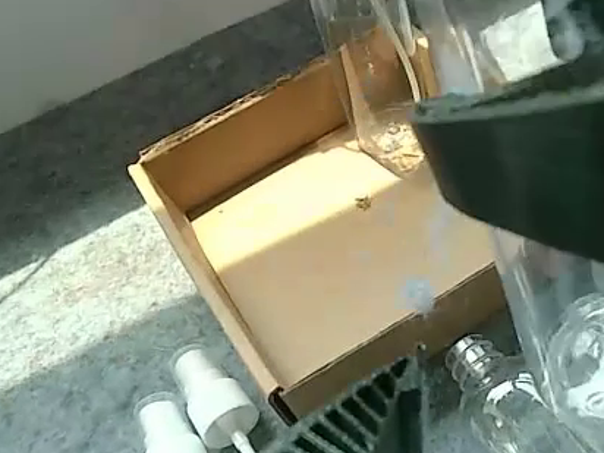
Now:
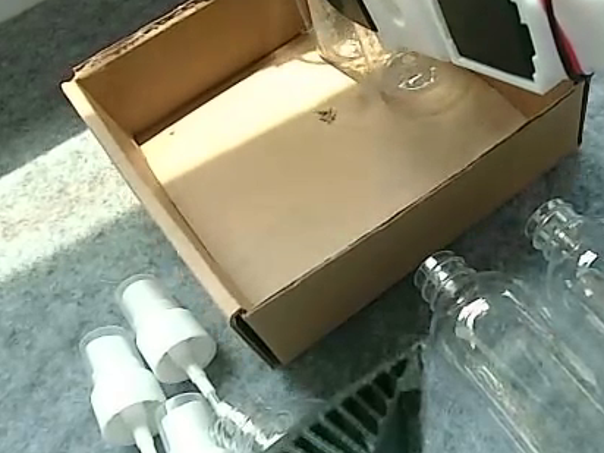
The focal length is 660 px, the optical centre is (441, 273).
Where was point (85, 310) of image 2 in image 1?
[137, 374]
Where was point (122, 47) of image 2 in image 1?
[184, 135]
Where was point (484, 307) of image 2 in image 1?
[510, 388]
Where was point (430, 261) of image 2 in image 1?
[461, 343]
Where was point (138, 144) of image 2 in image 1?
[189, 220]
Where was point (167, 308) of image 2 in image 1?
[217, 377]
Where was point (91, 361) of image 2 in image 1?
[144, 425]
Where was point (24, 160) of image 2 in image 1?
[86, 230]
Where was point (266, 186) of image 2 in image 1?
[308, 264]
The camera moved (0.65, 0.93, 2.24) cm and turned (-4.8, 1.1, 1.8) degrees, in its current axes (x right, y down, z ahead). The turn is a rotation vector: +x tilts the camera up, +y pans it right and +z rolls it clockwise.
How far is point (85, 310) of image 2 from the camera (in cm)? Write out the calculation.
Same point in image 1: (137, 374)
Lens distortion: small
With the camera's turn undone = (137, 374) rotated by (4.8, -1.1, -1.8) degrees = (127, 328)
Shift in x = 127 - 85 = 42 px
Pixels from centre = 127 - 441 = -314 px
Depth = (focal length * move right - pixels from centre * move ahead) / shift = (660 * 0.65 - (-314) * 2.24) / 42 = (429 - (-703.36)) / 42 = 1132.36 / 42 = 27.0 cm
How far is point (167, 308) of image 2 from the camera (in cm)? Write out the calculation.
Same point in image 1: (217, 377)
Lens distortion: small
With the camera's turn undone = (217, 377) rotated by (4.8, -1.1, -1.8) degrees = (208, 329)
Shift in x = 208 - 167 = 41 px
Pixels from centre = 208 - 441 = -233 px
Depth = (focal length * move right - pixels from centre * move ahead) / shift = (660 * 0.65 - (-233) * 2.24) / 41 = (429 - (-521.92)) / 41 = 950.92 / 41 = 23.2 cm
